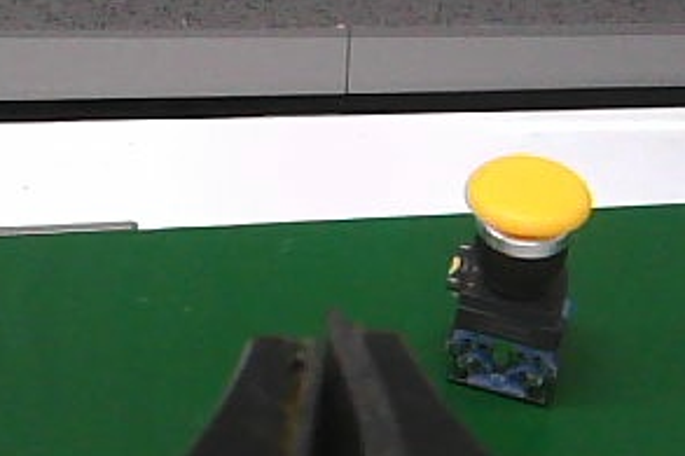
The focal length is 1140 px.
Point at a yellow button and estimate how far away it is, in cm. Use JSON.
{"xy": [527, 197], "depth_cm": 35.2}
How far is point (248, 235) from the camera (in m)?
0.45
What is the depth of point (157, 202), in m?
0.58
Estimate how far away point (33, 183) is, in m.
0.59
